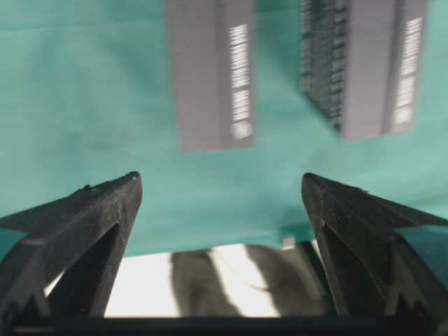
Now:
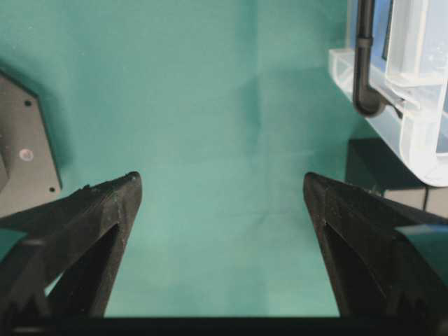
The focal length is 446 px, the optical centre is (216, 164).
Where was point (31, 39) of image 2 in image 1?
out of view
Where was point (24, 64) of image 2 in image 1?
out of view
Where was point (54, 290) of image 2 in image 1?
on the gripper
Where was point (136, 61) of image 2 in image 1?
out of view
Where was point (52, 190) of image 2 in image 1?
out of view
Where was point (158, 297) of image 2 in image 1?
out of view
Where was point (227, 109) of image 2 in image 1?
out of view
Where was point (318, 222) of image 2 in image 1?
on the gripper
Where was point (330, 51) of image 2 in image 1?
out of view
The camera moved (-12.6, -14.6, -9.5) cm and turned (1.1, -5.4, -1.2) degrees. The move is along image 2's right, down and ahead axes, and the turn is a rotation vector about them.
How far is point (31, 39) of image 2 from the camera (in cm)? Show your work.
In image 1: out of view, so can't triangulate
Depth by eye ≈ 34.1 cm
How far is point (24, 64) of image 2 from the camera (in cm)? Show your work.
In image 1: out of view, so can't triangulate
Depth by eye ≈ 35.0 cm
